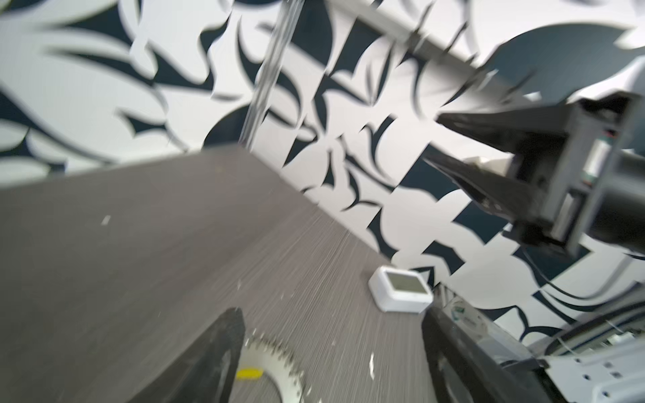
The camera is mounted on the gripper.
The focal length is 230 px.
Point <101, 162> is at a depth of 41.8 cm.
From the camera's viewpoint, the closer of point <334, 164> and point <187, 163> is point <187, 163>.
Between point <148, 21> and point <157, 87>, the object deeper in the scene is point <157, 87>.
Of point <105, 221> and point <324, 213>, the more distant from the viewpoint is point <324, 213>.
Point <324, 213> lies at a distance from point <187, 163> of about 35.4 cm.
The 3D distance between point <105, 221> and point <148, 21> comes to 30.7 cm.
